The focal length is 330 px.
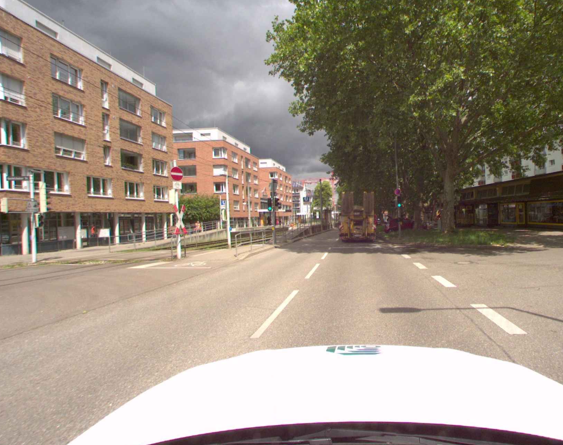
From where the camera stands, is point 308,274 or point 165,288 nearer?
point 165,288

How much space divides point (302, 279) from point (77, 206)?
85.2 ft

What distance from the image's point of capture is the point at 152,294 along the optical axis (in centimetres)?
797

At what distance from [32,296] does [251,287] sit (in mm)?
4664

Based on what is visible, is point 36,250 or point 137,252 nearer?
point 137,252

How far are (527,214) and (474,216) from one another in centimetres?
916

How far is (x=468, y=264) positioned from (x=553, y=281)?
3321 mm

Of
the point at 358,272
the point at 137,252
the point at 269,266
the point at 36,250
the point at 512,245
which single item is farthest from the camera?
the point at 36,250

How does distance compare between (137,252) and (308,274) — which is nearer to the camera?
(308,274)

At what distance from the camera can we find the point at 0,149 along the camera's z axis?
2439 centimetres

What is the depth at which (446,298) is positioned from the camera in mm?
5813

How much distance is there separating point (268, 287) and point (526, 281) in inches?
237

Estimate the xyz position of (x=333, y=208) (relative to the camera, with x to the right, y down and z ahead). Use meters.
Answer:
(10.94, -2.90, 67.16)

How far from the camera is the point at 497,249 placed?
45.5 ft

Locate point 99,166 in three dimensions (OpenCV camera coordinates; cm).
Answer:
(-1463, -465, 3158)

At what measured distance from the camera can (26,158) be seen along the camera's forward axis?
25.7m

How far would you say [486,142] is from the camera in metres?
17.2

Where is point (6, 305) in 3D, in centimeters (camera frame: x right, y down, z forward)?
(-508, 154, 762)

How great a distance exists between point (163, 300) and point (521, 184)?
28.2m

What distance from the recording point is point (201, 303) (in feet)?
22.5

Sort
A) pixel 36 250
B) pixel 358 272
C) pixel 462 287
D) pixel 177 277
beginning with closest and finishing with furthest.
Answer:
pixel 462 287 → pixel 358 272 → pixel 177 277 → pixel 36 250

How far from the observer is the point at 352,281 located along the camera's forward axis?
8090 millimetres

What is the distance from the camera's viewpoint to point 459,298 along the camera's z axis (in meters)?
5.79
